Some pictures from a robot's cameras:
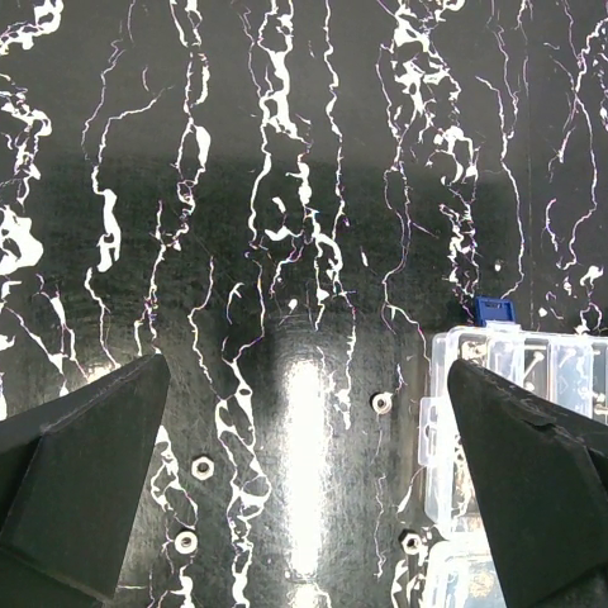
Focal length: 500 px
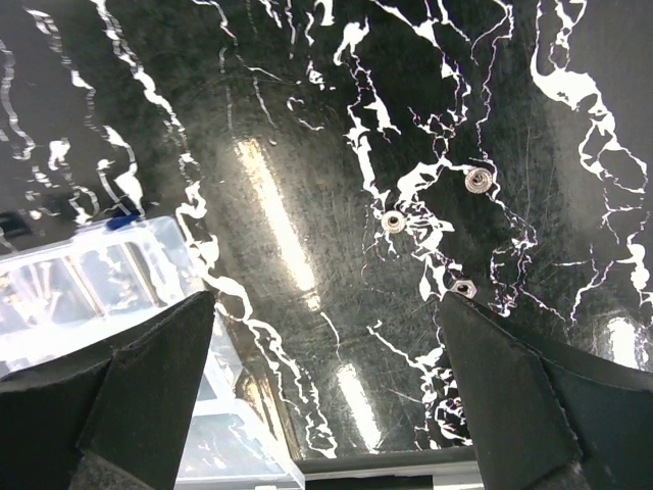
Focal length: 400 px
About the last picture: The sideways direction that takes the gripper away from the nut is left.
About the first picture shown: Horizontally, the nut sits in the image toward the left.
